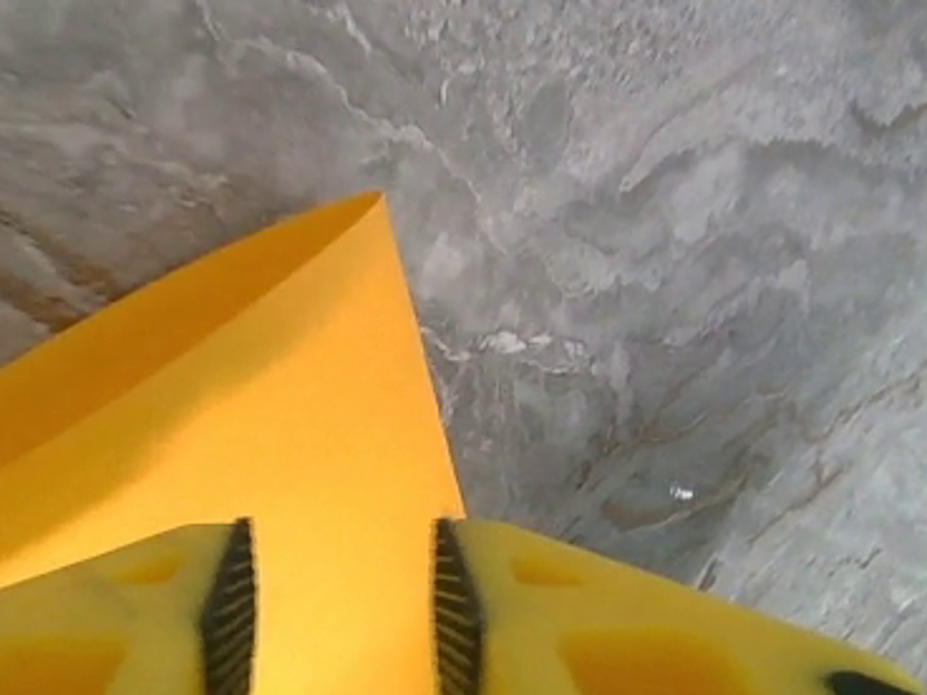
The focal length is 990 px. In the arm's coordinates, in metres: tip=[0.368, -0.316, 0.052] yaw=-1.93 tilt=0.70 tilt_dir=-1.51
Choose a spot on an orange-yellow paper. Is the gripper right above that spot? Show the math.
Orange-yellow paper: at (258, 389)
Going straight down, the gripper lands at: (190, 466)
Offset right in the picture ≈ 0.011 m
Offset up in the picture ≈ 0.007 m
Picture right, in the arm's axes = (cos(yaw), sin(yaw)) = (cos(-1.93), sin(-1.93)) = (-0.352, -0.936)
Picture up, in the arm's axes = (-sin(yaw), cos(yaw)) = (0.936, -0.352)
Move = offset right × picture right + offset up × picture up = 0.011 × (-0.352, -0.936) + 0.007 × (0.936, -0.352) = (0.003, -0.013) m
Goal = tip + move = (0.368, -0.316) + (0.003, -0.013) = (0.371, -0.329) m
Length of the move = √(0.003² + (-0.013)²) = 0.013 m
Lined up (within 0.02 m)? 0.013 < 0.02, so yes
